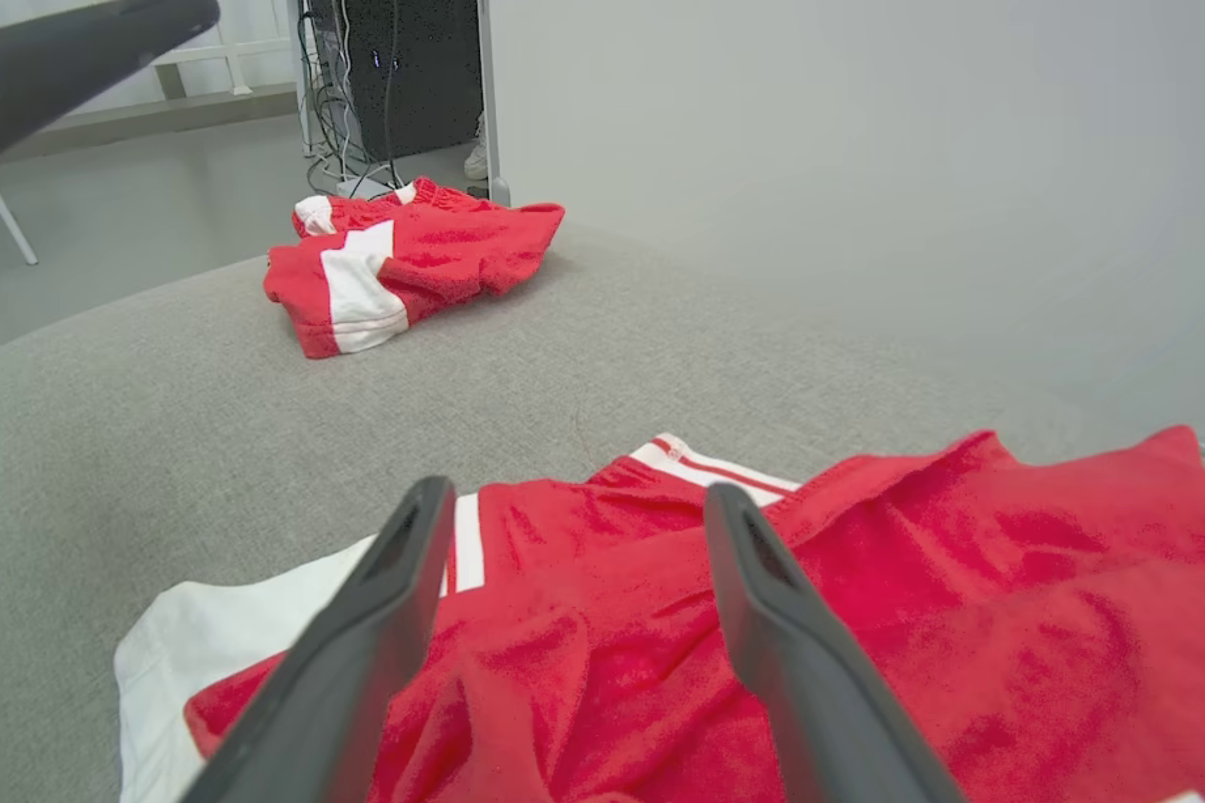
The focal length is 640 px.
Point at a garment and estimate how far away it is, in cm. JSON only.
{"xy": [355, 270], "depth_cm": 34.1}
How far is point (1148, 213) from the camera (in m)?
0.478
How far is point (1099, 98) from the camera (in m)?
0.472
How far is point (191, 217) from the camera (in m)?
1.844
